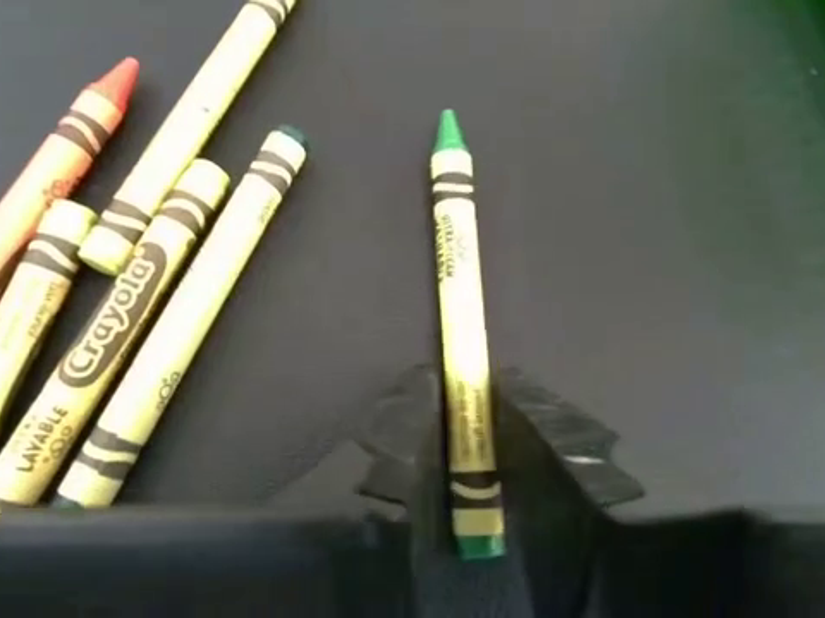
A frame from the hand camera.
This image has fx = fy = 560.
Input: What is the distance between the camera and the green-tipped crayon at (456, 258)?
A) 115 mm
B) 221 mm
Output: A
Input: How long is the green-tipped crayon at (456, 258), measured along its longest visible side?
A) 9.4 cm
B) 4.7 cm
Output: A
